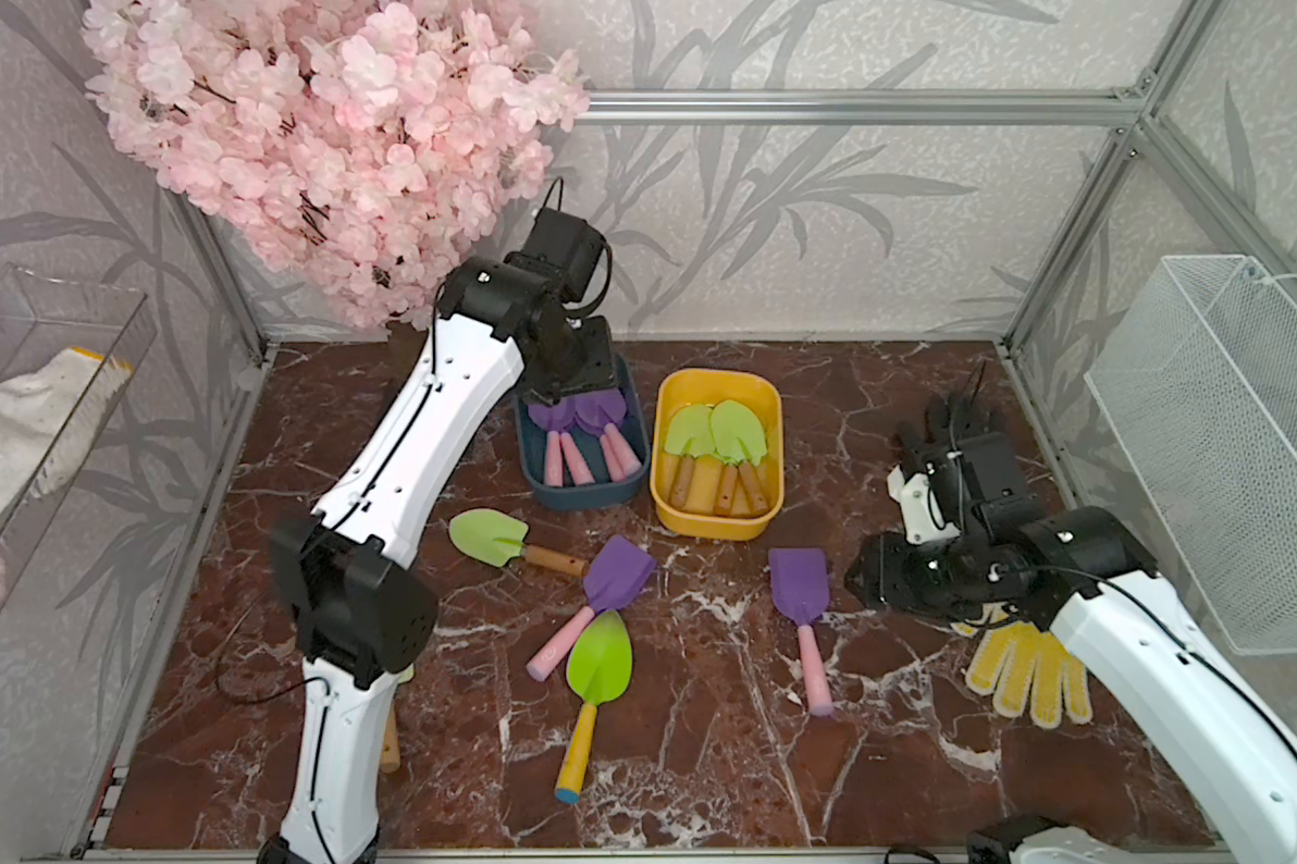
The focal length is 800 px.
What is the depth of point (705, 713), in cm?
87.2
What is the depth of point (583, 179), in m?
1.066
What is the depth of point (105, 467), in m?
0.922
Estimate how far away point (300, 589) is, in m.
0.547
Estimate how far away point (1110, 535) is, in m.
0.537
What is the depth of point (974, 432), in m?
1.103
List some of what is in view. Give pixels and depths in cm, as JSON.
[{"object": "green shovel wooden handle", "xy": [748, 427], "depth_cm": 111.2}, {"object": "purple square shovel", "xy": [558, 421], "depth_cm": 111.4}, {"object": "green shovel wooden handle", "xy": [721, 419], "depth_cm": 111.8}, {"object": "white cotton glove", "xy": [28, 429], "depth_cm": 71.1}]
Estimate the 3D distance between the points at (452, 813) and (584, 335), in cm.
50.0
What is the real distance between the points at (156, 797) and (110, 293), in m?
0.540
